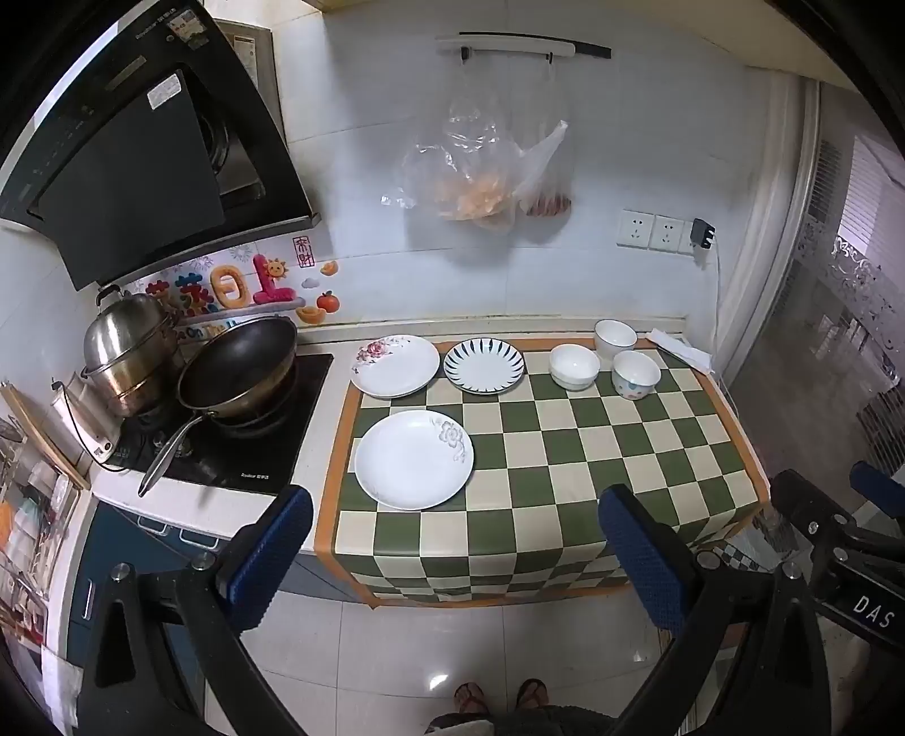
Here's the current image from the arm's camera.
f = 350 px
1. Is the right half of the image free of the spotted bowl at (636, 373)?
No
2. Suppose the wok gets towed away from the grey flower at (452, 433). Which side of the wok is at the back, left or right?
Right
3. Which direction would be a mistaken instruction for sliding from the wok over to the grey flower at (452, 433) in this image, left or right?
Left
